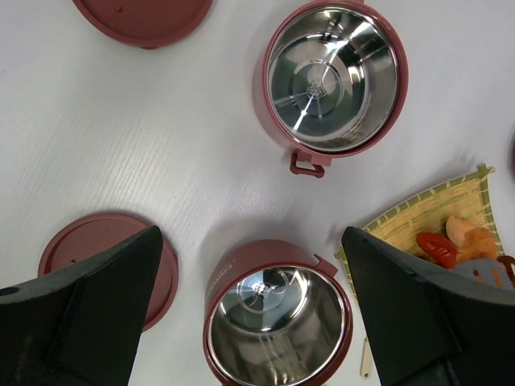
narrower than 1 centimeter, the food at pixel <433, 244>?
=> no
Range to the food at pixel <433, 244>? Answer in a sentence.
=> The distance from the camera to the food at pixel <433, 244> is 15.0 inches.
